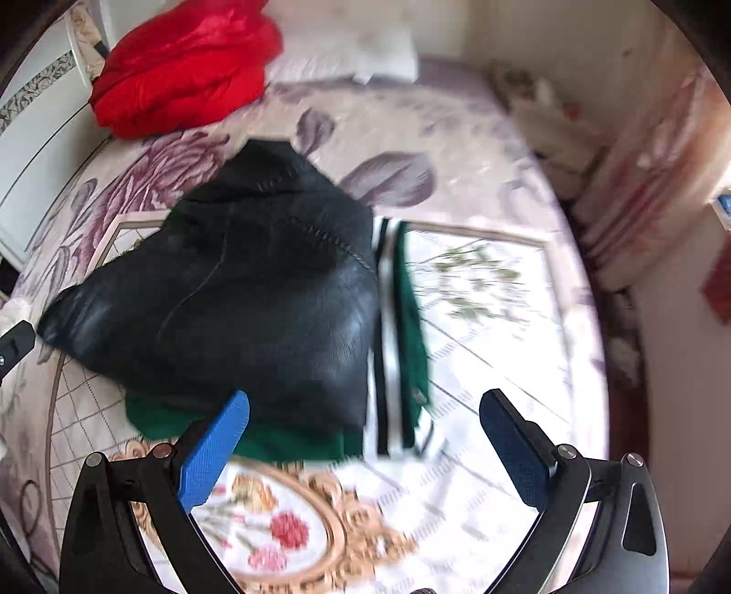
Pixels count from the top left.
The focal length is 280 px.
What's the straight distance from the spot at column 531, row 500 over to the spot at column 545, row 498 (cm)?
1.0 cm

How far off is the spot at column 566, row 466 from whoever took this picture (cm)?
5.6 cm

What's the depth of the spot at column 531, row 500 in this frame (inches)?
2.4 in

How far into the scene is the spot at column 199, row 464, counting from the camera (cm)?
6.6 cm

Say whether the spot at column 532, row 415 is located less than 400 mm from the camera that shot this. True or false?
true

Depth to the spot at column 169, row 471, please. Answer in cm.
5.6 cm

